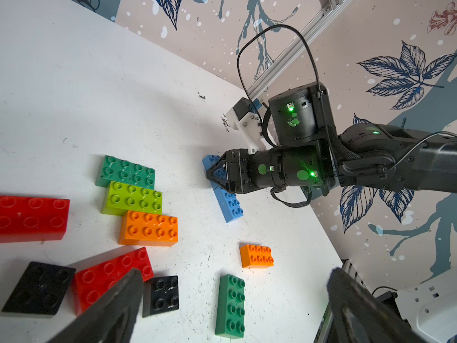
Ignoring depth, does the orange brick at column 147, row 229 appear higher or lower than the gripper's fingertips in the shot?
Higher
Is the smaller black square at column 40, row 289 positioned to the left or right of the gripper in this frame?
Left
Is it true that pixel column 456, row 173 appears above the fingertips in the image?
Yep
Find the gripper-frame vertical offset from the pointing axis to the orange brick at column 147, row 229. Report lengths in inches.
2.9 inches down
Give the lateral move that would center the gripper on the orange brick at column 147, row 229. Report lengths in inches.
4.0 inches left
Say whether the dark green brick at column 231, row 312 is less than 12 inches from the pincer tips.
Yep
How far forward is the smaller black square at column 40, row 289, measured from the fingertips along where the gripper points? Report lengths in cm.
About 2.9 centimetres
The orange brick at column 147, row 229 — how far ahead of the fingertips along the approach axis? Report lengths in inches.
About 4.2 inches
